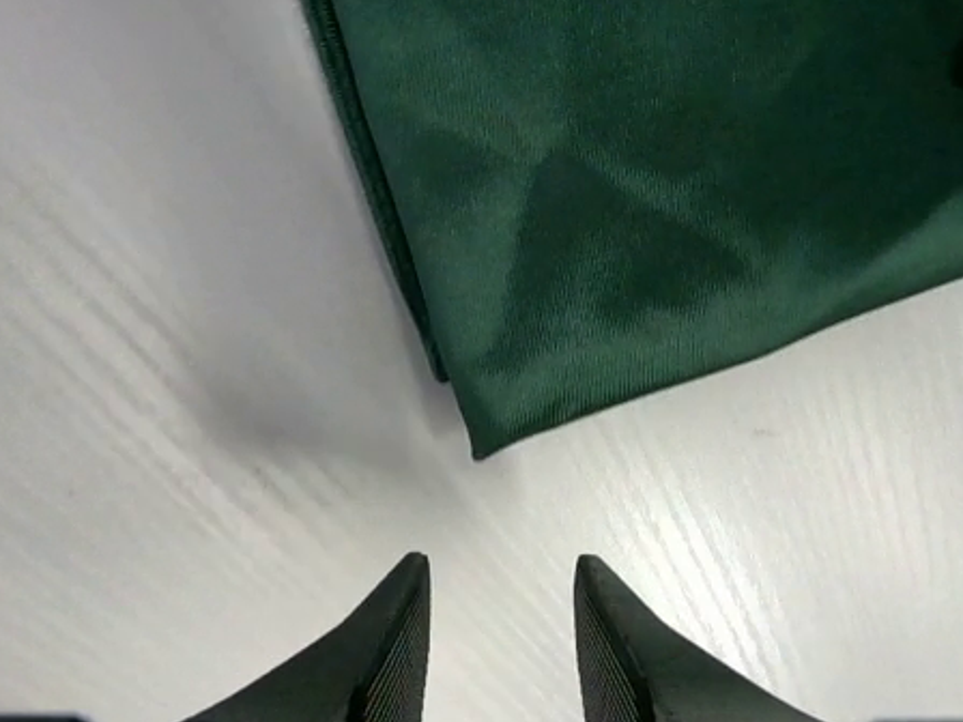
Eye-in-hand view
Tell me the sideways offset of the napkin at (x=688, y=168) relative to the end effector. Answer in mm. Around 33 mm to the right.
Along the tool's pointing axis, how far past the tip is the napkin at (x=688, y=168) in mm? 50 mm along the approach axis.
